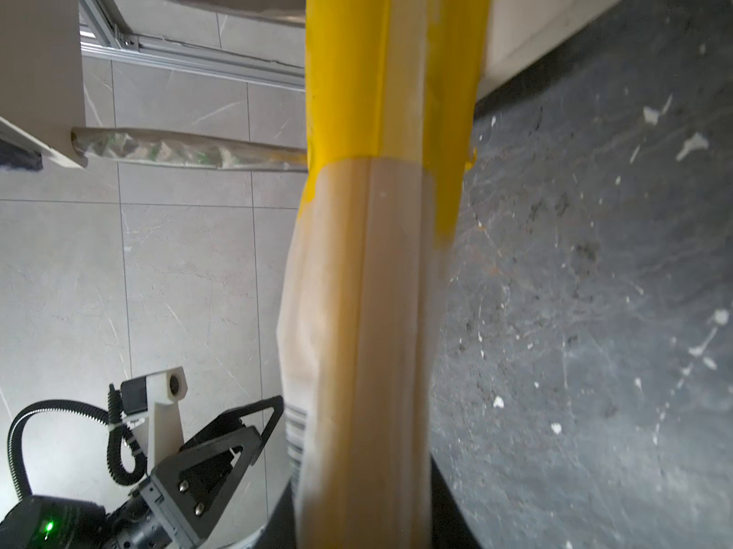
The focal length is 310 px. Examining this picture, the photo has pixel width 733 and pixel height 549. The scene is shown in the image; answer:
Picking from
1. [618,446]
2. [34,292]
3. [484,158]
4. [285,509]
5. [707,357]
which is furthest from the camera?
[34,292]

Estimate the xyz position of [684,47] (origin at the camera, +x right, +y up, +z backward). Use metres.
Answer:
(0.145, 0.097, -0.139)

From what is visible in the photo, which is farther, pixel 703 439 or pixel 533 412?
pixel 533 412

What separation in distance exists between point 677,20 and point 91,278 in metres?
0.842

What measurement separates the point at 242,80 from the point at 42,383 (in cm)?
70.0

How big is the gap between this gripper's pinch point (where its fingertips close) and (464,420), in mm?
241

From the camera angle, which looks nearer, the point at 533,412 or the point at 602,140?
the point at 602,140

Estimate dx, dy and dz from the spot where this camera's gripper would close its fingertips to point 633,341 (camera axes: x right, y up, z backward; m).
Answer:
(0.143, 0.017, -0.069)

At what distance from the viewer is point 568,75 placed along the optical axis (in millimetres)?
188

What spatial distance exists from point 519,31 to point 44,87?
1.137 ft

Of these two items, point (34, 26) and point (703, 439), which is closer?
point (703, 439)

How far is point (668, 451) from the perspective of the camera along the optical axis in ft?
0.497

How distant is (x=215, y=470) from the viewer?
0.881 feet

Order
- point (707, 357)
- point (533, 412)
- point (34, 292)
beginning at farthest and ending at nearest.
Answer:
point (34, 292), point (533, 412), point (707, 357)

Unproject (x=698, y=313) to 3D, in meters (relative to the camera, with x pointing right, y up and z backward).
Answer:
(0.152, -0.016, -0.139)

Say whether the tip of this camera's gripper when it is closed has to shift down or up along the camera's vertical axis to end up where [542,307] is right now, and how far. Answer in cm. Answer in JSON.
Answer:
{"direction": "up", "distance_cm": 2.9}

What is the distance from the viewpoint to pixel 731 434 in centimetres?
13.1

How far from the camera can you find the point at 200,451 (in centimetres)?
25.6

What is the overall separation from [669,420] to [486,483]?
170 mm

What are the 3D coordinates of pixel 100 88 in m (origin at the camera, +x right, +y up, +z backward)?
(-0.523, 0.345, -0.611)

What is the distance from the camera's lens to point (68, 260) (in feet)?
1.975

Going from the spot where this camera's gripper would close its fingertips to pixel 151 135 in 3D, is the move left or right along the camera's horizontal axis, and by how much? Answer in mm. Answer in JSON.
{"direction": "left", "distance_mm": 210}

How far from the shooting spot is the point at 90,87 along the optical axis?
0.606 meters

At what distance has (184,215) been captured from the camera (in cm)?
66.8

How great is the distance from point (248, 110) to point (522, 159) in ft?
2.205

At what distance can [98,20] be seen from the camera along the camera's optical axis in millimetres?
537

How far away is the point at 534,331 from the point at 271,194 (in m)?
0.651
